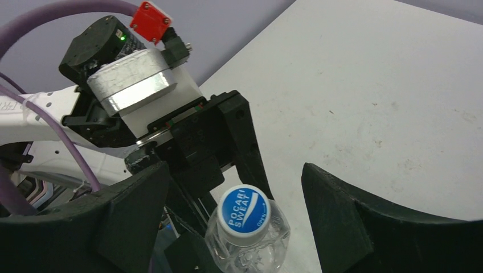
Query: the labelled bottle at x=247, y=236 less than 3 centimetres from the end effector fingertips
Result: No.
Query: What about the blue-and-white bottle cap at x=244, y=207, within 1.4 centimetres of the jaw tips?
Result: No.
